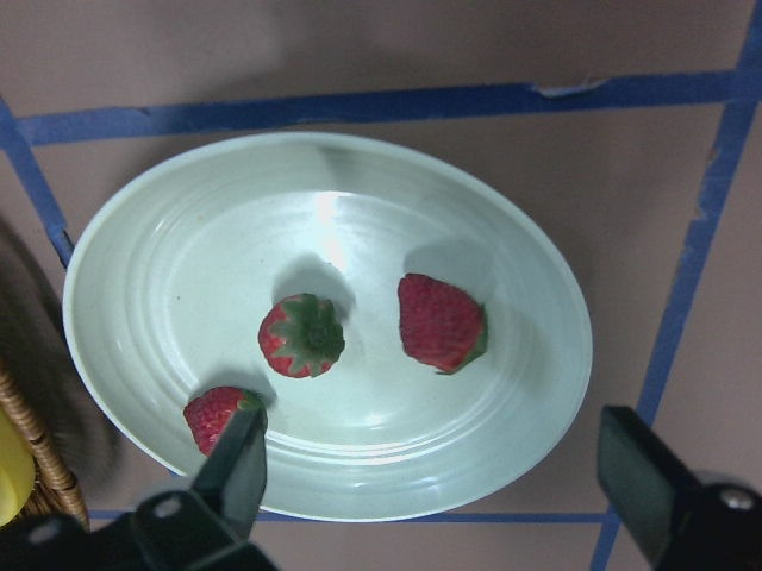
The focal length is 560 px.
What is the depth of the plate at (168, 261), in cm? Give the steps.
Real span ~ 18.8 cm
Edges: (66, 283), (591, 371)
Span in the image = sqrt((591 - 66)**2 + (371 - 283)**2) = 532 px
Depth = focal length * real span / span in the image = 560 * 18.8 / 532 = 19.8 cm
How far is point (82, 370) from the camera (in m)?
0.215
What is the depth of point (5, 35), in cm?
16.7
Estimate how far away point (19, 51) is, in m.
0.170
